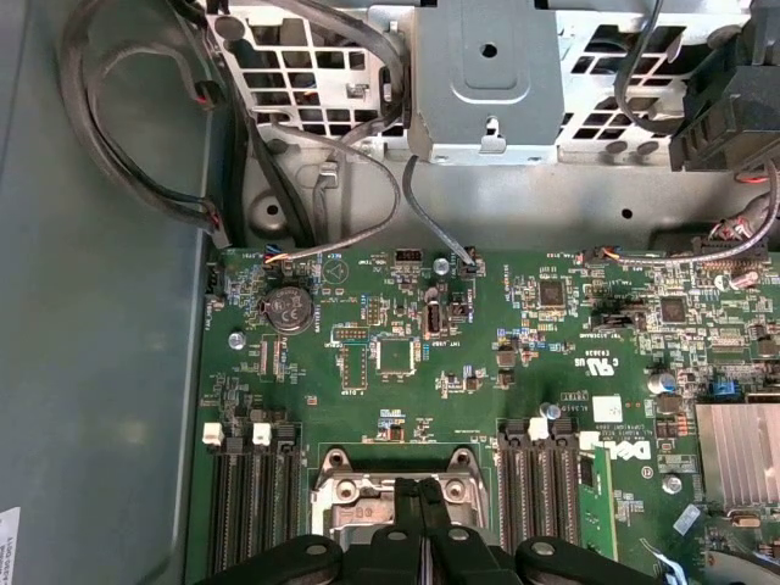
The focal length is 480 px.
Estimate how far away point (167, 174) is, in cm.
18.8
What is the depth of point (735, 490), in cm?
20.2
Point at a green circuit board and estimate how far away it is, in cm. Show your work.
Position in the image: (412, 365)
Edges: (196, 416), (695, 416)
Apparent span = 695 − 196 = 499 px
Real span ≈ 22.6 cm
Distance = focal length × real span ÷ apparent span = 480 × 22.6 ÷ 499 = 21.7 cm
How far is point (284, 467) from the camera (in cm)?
20.6
